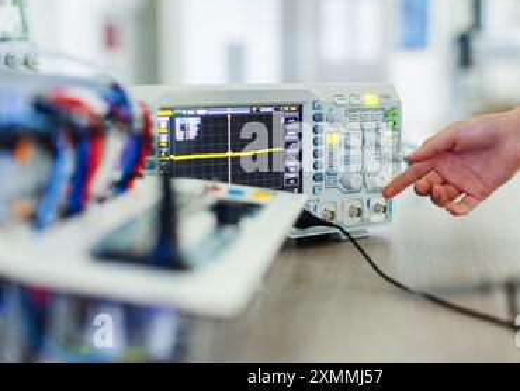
the depth at the oscilloscope screen?
1.176m
